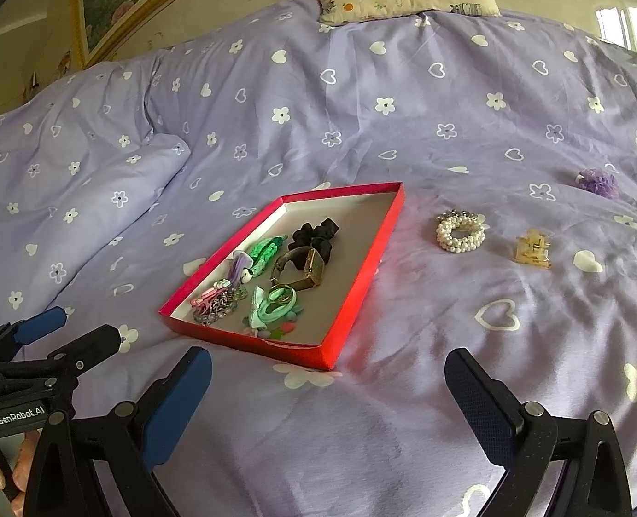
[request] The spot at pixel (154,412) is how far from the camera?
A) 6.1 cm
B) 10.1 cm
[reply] A
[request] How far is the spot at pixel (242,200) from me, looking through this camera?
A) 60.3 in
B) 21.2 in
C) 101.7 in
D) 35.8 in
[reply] B
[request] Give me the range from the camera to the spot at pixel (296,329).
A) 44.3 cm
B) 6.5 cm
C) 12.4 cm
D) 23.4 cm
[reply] D
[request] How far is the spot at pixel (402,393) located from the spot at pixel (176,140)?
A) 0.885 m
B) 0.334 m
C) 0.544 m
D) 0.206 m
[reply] A
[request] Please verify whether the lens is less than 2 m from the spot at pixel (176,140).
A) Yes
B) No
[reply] A
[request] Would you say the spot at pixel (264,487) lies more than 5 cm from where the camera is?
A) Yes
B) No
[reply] A
